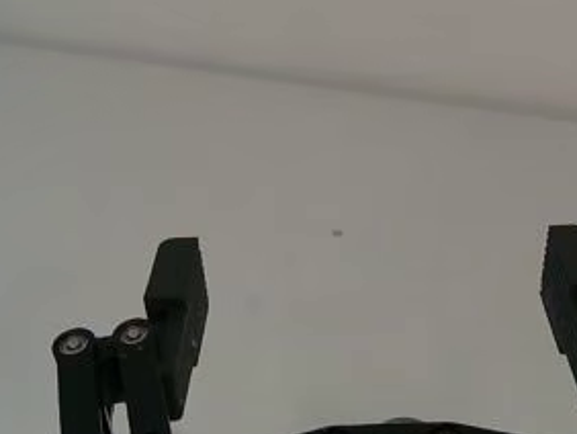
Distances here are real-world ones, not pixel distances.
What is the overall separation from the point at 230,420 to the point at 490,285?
5.65 inches

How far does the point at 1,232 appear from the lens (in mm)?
421

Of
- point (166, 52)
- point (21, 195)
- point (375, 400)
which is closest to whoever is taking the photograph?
point (375, 400)

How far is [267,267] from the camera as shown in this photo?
398 millimetres

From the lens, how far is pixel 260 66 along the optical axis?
1.904 feet

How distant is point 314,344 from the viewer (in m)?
0.360

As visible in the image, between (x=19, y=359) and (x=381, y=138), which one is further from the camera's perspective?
(x=381, y=138)

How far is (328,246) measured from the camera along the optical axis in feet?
1.348

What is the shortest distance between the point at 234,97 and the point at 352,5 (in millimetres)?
101

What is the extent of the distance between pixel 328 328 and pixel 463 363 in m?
0.062

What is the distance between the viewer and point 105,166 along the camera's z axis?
1.539ft

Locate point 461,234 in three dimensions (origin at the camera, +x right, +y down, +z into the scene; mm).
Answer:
(91, 9, 419)

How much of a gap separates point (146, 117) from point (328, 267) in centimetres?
18.5

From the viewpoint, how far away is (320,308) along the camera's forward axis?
376 mm

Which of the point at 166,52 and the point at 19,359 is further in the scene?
the point at 166,52

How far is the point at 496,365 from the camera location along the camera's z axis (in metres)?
0.349

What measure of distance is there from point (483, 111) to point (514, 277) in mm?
171

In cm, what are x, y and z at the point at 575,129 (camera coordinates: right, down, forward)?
(18.6, -5.6, 50.7)

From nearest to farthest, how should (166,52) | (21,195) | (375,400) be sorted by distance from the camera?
(375,400) < (21,195) < (166,52)

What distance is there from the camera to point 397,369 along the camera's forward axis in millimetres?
348

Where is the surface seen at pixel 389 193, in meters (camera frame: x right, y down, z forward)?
(0.057, -0.014, 0.449)

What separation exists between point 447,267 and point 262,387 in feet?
0.381

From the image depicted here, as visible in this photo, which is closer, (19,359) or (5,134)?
(19,359)
